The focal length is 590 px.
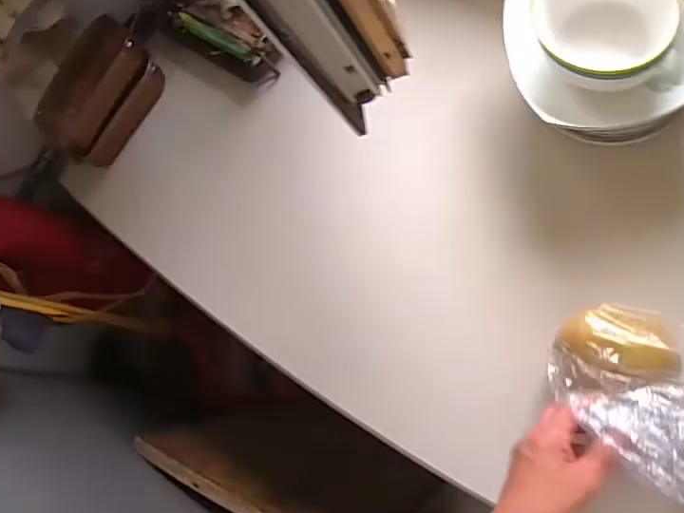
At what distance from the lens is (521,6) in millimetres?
505

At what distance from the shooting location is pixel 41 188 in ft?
3.556

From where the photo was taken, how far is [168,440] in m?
0.880

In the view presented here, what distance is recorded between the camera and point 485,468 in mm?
515

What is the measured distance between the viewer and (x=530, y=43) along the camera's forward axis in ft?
1.653

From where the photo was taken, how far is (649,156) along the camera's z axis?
514mm

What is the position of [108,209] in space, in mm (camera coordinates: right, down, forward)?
(-356, -72, 824)

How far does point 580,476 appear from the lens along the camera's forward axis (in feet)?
1.204

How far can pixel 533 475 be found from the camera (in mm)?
376

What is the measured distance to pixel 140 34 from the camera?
3.017ft
